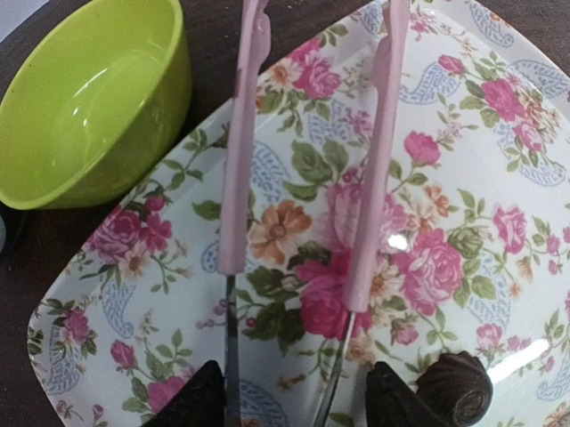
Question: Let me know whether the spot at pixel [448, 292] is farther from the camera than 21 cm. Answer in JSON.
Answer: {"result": false}

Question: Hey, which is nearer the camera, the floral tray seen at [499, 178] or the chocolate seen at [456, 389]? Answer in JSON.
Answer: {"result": "chocolate"}

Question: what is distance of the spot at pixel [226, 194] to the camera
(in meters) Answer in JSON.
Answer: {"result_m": 0.083}

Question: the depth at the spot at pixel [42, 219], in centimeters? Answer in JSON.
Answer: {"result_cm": 13.6}

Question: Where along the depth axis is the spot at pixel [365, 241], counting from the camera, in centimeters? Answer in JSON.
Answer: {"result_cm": 8.1}

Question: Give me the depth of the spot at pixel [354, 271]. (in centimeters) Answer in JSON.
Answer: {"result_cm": 8.1}

